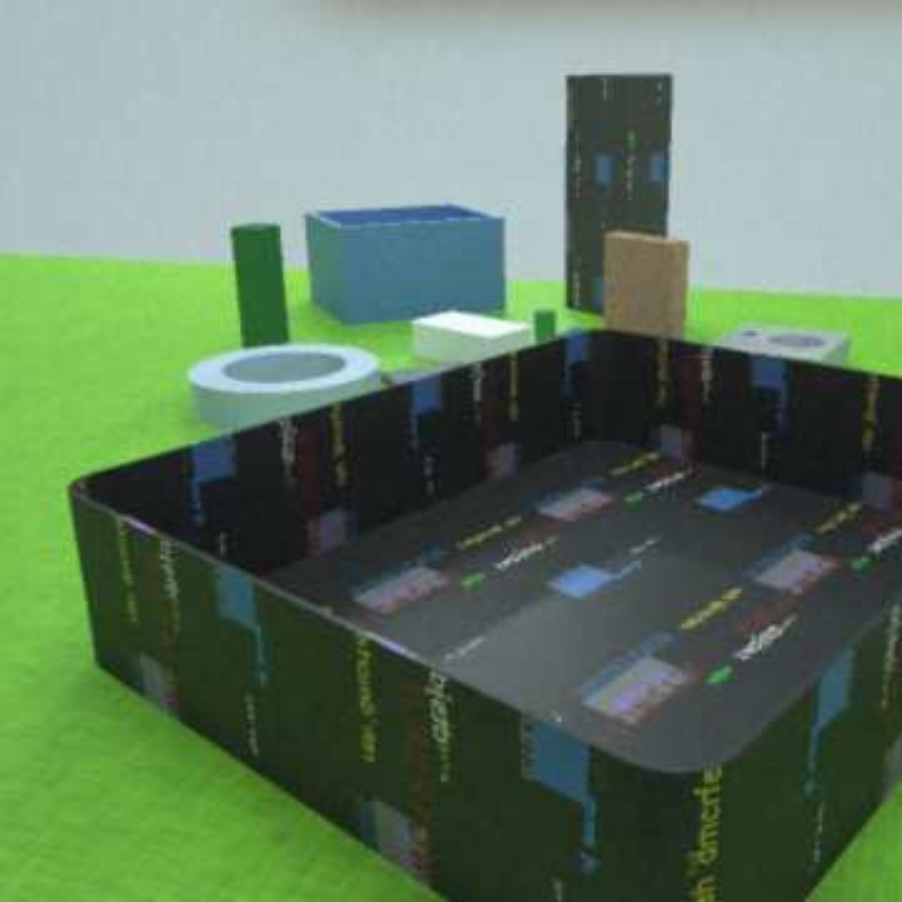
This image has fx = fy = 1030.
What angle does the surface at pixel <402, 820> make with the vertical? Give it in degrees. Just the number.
0
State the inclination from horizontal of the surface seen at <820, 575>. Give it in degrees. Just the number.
0
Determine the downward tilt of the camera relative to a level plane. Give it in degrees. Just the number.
19
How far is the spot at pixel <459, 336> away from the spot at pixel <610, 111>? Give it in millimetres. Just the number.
240
